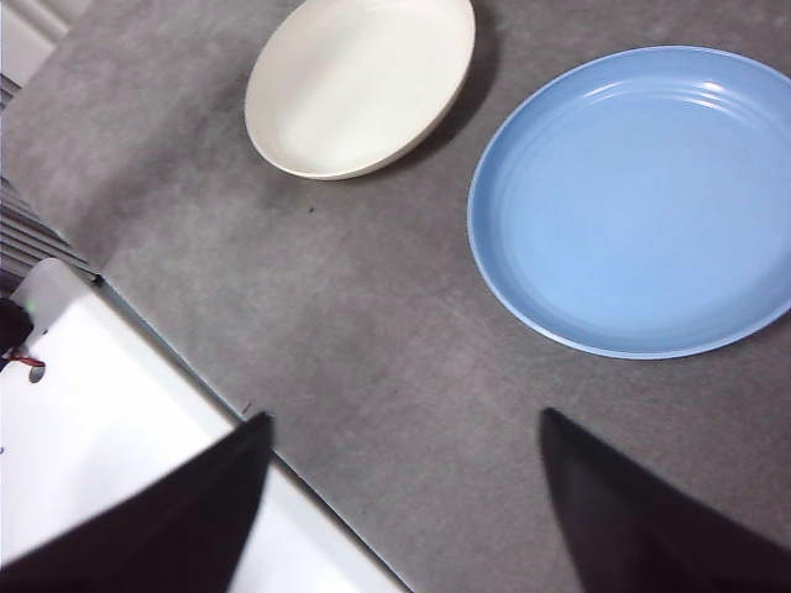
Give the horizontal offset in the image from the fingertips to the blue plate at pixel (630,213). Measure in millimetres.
right 137

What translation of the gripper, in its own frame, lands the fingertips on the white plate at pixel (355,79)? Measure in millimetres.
left 41; up 71; forward 391

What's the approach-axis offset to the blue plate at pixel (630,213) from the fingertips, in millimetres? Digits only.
231

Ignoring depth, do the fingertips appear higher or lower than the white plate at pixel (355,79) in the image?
lower

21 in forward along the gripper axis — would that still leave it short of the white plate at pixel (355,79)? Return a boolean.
false

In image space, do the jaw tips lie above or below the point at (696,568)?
above

